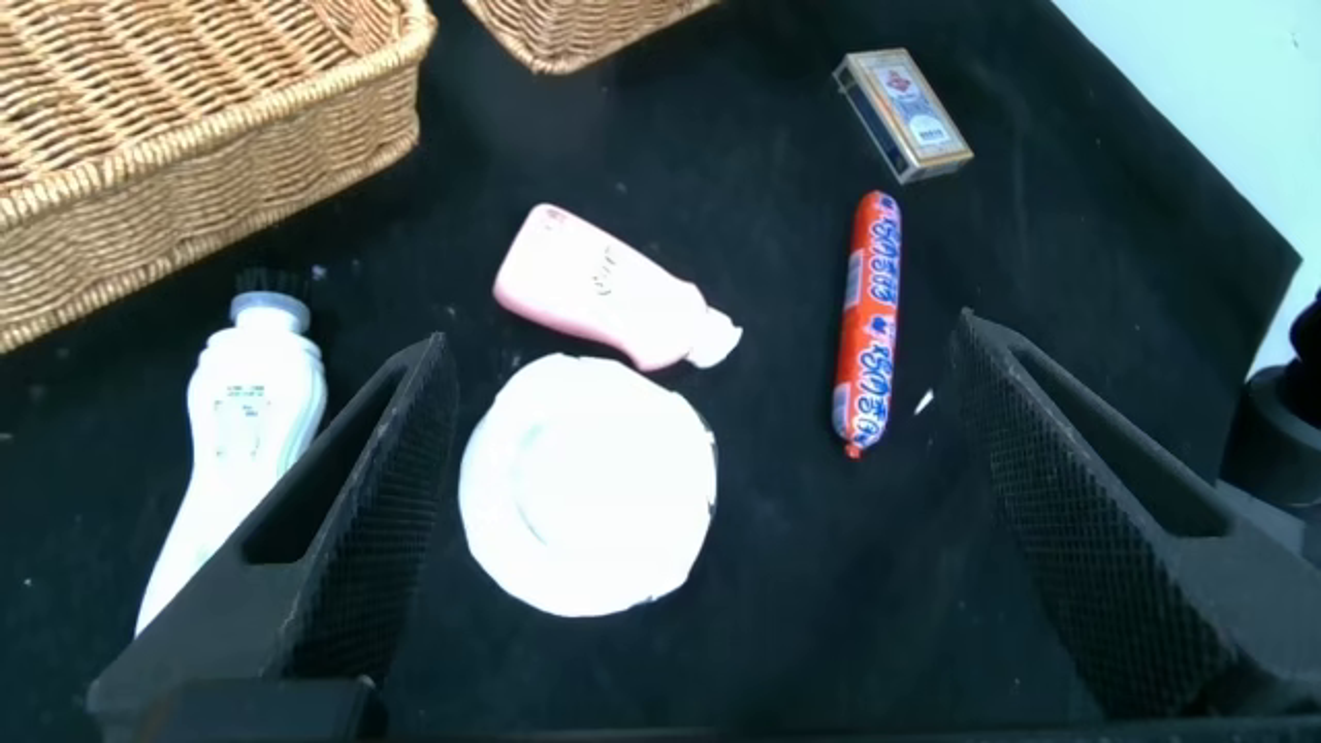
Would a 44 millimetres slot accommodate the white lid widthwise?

Nope

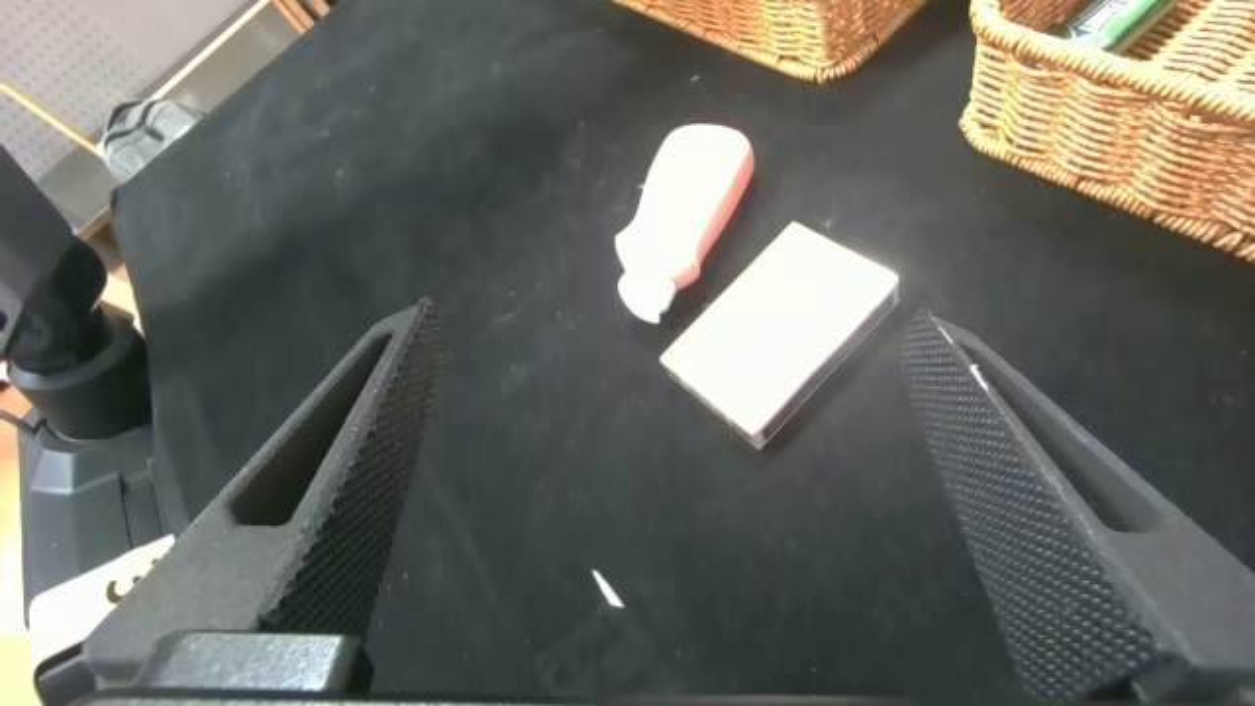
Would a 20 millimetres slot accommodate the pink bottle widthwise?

Nope

